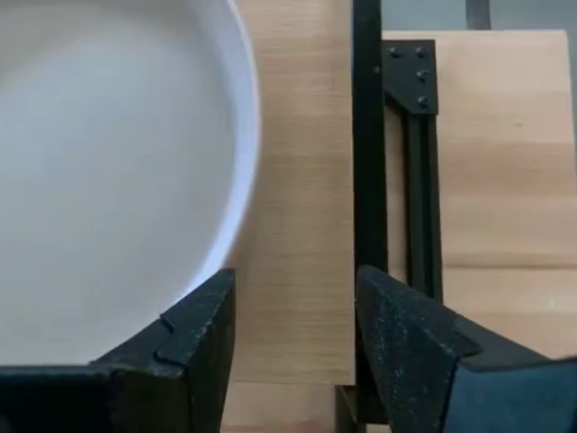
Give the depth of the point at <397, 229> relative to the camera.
315 mm
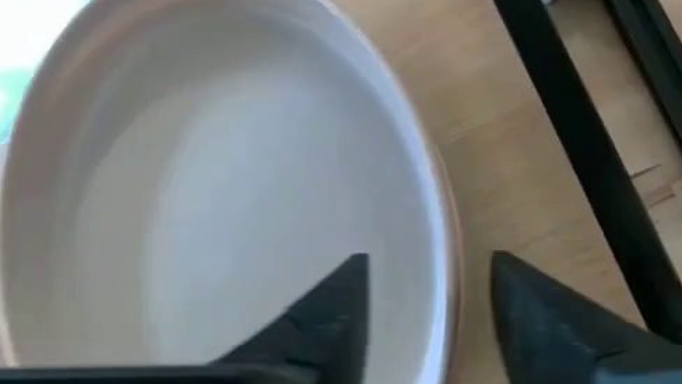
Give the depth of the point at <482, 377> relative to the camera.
147 mm
